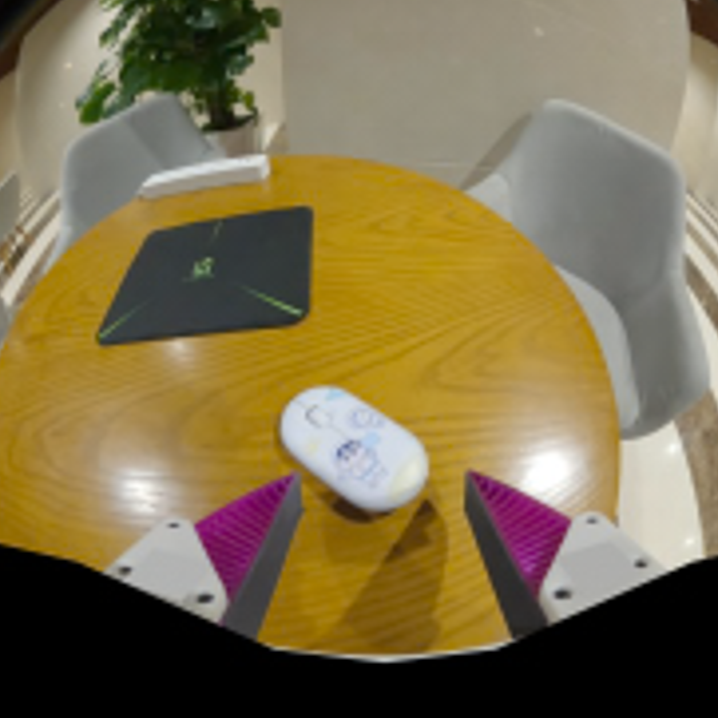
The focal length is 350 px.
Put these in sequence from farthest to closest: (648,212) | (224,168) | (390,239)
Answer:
(648,212)
(224,168)
(390,239)

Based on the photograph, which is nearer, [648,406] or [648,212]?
[648,406]

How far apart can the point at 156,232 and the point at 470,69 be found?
86.9 centimetres

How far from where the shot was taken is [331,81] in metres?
0.686

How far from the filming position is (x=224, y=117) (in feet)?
4.448

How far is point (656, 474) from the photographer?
0.930m

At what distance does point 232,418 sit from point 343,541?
0.402 feet

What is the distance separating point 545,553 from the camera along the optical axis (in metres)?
0.083

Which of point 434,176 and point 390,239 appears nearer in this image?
point 390,239

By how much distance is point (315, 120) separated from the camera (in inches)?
30.84

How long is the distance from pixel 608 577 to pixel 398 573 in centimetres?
15.3

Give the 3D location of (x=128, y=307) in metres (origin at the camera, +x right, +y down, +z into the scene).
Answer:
(-0.261, -0.055, 0.324)

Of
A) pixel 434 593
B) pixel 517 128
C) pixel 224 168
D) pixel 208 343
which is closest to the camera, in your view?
pixel 434 593

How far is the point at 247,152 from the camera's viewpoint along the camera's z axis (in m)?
1.558

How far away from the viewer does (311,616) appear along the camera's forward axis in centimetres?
16.8

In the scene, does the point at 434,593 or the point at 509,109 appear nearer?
the point at 434,593

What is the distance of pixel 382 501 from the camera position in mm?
196

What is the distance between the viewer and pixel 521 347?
28.3cm

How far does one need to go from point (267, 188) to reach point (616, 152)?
862mm

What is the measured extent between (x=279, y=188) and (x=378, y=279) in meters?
0.252

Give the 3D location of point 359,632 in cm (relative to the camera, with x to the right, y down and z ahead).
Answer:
(-0.4, 16.8, 16.2)

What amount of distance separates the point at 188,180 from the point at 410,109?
0.647 m

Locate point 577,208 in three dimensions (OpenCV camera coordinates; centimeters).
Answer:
(58.5, -40.9, 73.9)
